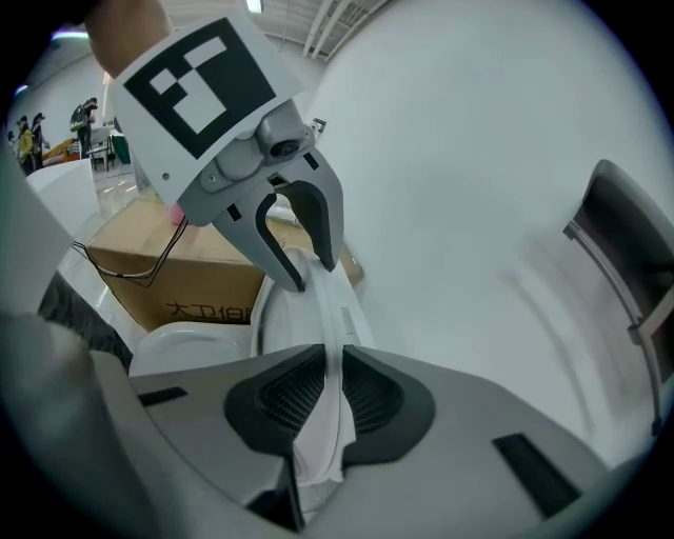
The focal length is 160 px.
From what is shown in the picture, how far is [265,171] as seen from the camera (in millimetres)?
95

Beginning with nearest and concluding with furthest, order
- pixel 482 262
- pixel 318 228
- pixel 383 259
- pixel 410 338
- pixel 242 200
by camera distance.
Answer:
pixel 242 200 → pixel 318 228 → pixel 482 262 → pixel 410 338 → pixel 383 259

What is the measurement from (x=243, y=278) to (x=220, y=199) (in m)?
0.329

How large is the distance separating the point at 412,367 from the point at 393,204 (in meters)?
0.420

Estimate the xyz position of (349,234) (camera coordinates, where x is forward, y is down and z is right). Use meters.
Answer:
(0.588, -0.122, 0.055)

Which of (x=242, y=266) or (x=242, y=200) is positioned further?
(x=242, y=266)

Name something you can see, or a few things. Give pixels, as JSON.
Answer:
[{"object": "toilet lid", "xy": [328, 307]}]

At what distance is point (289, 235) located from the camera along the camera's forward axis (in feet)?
1.644

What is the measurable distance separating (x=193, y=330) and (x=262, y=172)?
51.6 centimetres

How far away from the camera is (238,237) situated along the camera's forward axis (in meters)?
0.103

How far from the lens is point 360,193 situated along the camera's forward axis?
54.5 centimetres

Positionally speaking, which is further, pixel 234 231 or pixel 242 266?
pixel 242 266

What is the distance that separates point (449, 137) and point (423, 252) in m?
0.272

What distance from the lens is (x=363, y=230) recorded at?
0.511m

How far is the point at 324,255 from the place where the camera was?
0.154 metres

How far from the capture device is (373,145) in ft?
1.620

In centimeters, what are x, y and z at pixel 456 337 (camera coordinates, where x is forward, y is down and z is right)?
(22.8, 12.6, 21.7)

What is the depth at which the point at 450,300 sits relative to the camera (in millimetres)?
252
